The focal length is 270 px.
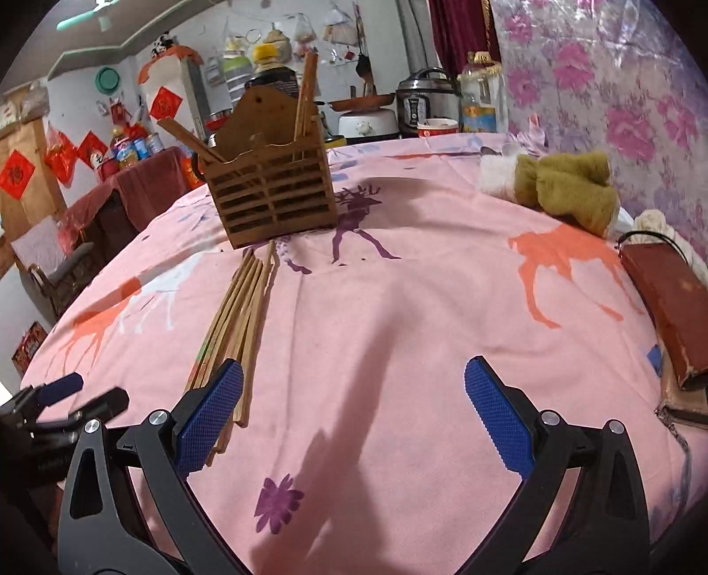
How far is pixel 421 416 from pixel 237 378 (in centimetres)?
9.3

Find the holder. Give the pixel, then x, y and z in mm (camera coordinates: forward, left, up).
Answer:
[270,186], at (286, 95, 110)

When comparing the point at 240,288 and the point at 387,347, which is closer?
the point at 387,347

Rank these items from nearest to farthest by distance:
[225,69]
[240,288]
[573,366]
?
[573,366]
[240,288]
[225,69]

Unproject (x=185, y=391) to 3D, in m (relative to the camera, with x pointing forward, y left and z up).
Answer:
(0.158, 0.122, -0.079)

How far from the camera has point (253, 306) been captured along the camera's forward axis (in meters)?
0.222

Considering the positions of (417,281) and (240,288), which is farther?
(240,288)

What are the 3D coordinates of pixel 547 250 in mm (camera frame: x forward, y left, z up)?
(207, -181, 31)

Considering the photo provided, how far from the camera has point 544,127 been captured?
43.9cm

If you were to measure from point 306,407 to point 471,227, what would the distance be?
23.1cm

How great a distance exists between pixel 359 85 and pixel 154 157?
180.2 centimetres

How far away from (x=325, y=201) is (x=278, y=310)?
0.493 feet

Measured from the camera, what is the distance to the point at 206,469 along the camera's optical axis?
11.3 cm

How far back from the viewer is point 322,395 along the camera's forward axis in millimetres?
147

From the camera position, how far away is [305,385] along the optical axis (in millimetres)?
156

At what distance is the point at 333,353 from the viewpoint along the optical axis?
6.77 inches

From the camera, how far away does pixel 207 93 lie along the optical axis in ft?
6.212

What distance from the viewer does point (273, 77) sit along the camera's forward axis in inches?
10.49
